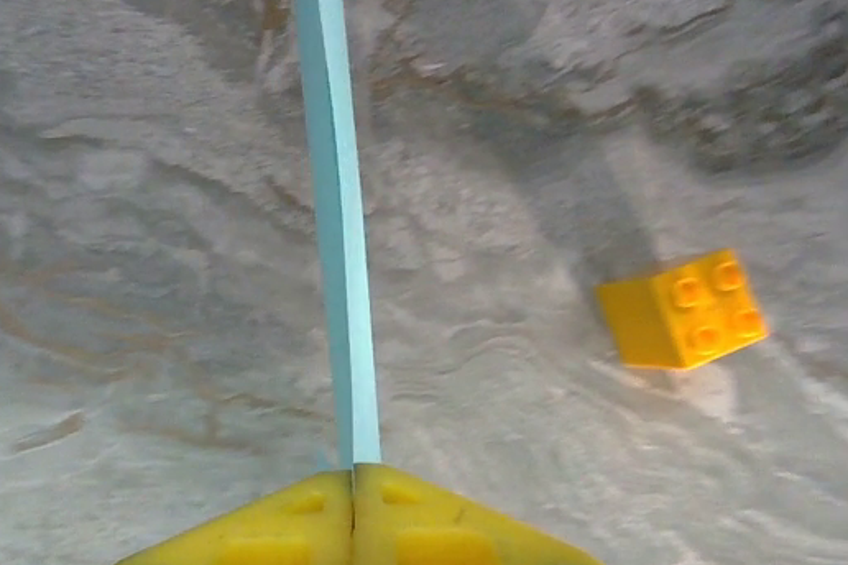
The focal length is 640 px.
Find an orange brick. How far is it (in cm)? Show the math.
Pixel: (681, 309)
Opposite edges: (613, 336), (753, 295)
Apparent size = sqrt((753 - 613)**2 + (336 - 295)**2) = 146 px
Real size ~ 4.8 cm
Depth = focal length * real size / apparent size = 640 * 4.8 / 146 = 21.0 cm
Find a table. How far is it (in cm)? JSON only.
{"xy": [17, 227], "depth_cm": 22.1}
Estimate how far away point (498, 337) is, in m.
0.237
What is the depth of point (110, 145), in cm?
22.8
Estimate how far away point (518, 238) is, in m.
0.243
